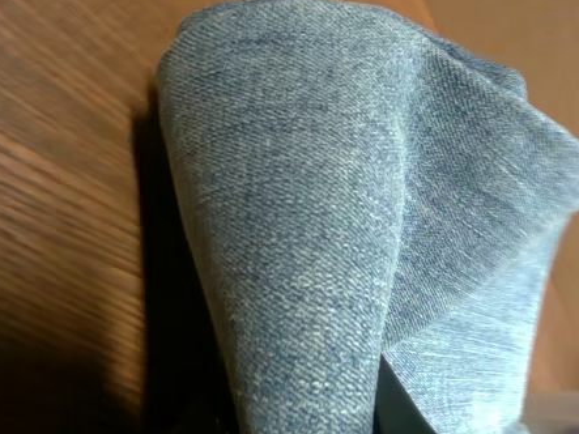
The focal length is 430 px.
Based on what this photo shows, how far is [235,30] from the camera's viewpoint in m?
0.078

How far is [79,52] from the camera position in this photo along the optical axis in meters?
0.096

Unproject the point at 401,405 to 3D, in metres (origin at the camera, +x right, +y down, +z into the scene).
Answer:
(0.017, 0.029, 0.064)

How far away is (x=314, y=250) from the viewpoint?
0.224ft

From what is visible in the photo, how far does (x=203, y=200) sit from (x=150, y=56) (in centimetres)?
5.8

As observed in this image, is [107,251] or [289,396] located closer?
[289,396]

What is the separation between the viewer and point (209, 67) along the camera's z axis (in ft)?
0.251

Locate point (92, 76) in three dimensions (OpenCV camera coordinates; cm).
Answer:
(-4.5, -3.2, 9.8)

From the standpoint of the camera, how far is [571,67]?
0.312 m

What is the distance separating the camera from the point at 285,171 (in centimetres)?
7.2

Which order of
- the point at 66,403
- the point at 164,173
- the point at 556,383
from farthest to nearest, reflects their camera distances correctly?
the point at 556,383
the point at 164,173
the point at 66,403

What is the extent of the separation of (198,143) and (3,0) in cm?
5.2

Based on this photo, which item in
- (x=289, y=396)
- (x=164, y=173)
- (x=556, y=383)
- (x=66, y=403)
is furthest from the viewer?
(x=556, y=383)

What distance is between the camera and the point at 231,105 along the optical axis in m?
0.075

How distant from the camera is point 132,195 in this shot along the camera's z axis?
0.102 meters

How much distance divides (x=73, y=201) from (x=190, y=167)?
3.2 centimetres

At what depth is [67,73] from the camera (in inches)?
3.69

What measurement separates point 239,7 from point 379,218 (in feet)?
0.155

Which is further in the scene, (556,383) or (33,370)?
(556,383)

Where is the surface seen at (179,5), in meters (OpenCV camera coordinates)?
(-0.031, -0.061, 0.122)

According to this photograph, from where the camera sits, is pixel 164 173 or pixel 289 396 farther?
pixel 164 173

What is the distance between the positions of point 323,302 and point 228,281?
0.052ft
